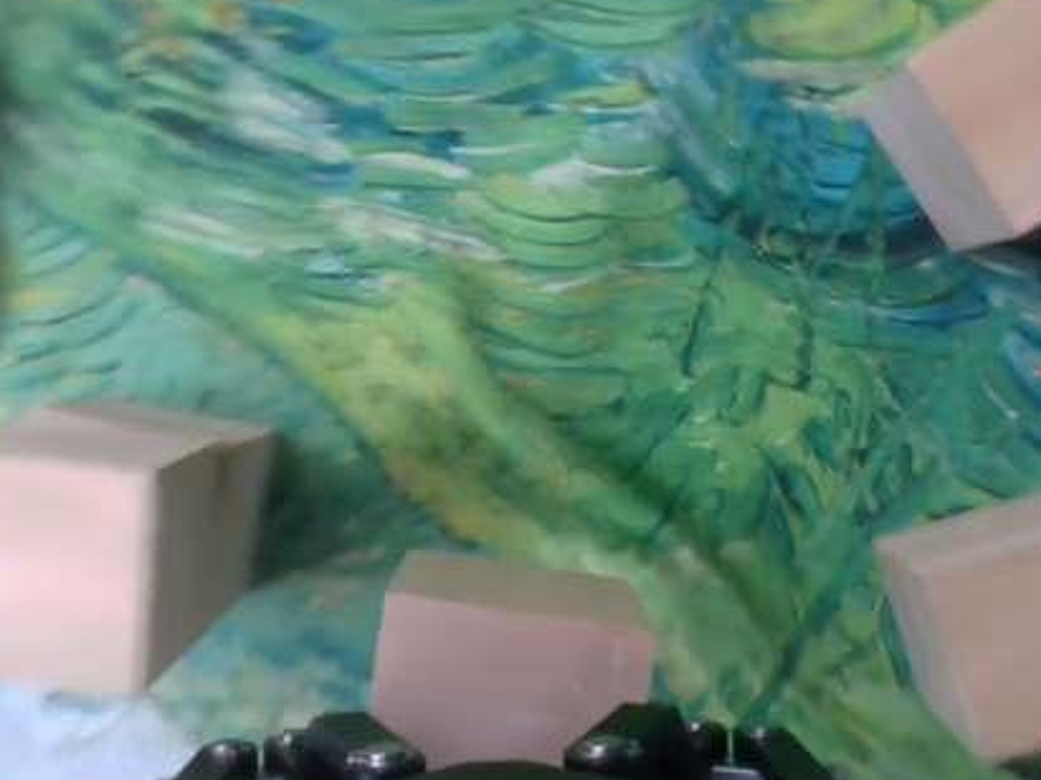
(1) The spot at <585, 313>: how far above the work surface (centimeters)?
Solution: Approximately 0.0 centimeters
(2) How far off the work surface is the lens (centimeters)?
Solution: Approximately 38.5 centimeters
